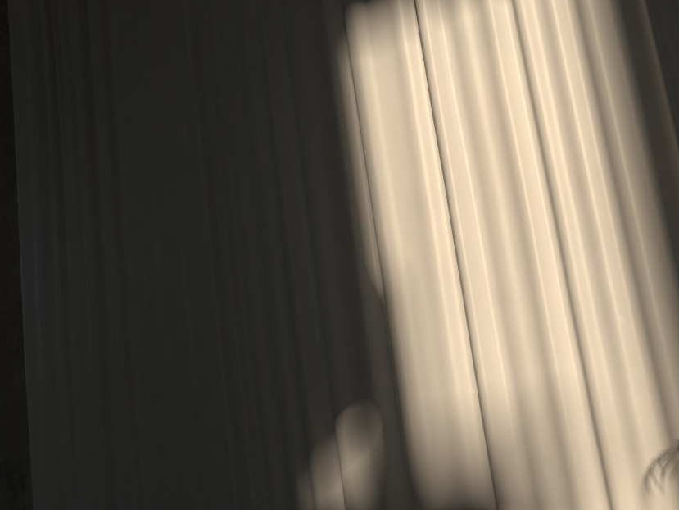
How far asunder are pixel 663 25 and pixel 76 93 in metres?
5.32

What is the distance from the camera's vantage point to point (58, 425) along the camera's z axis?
22.3 ft

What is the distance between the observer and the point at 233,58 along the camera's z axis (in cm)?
617

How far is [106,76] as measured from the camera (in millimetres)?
7027

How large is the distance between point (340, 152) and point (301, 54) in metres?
0.91

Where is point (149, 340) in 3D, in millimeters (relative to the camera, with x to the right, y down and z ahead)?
(-1633, 737, 6195)

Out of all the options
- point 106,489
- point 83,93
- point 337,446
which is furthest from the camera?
point 83,93

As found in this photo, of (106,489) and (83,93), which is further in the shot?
(83,93)

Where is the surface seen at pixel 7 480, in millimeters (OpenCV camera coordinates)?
(-3431, 2319, 7324)

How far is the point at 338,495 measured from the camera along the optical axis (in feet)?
16.3

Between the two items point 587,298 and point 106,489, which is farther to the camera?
point 106,489

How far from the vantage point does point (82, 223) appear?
7.02m

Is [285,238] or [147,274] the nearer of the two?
[285,238]

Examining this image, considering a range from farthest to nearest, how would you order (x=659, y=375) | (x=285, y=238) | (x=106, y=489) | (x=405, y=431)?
(x=106, y=489), (x=285, y=238), (x=405, y=431), (x=659, y=375)

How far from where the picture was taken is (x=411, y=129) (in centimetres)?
504

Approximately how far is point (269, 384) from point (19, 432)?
11.4 feet

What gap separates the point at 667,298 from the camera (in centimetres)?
393

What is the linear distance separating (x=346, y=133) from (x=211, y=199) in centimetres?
135

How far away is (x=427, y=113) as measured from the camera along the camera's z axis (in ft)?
16.6

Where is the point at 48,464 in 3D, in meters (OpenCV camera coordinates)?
(-2.73, 1.96, 6.66)

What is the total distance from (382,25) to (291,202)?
1418 mm

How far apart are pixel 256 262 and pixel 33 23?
416cm

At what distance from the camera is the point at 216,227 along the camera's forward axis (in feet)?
19.6
